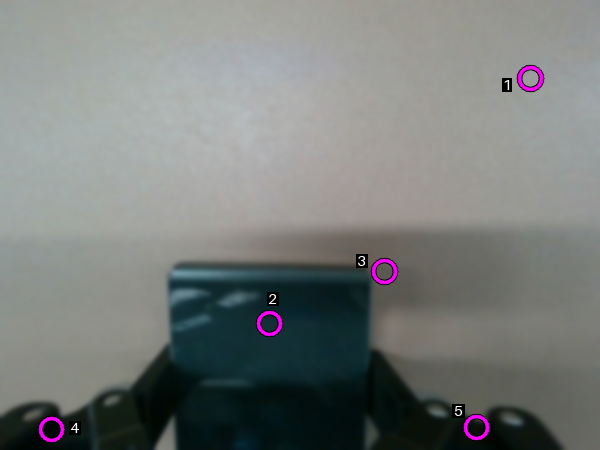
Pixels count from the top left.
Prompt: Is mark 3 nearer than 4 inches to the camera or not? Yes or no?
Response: No.

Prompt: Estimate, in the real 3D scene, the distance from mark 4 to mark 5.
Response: They're about 4.6 inches apart.

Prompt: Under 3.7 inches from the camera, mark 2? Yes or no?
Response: No.

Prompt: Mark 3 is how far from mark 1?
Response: Around 3.4 inches, point to point.

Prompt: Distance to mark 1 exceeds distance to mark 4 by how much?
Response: Depth difference is 1.1 inches.

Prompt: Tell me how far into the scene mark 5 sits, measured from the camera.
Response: It's roughly 3.9 inches from the lens.

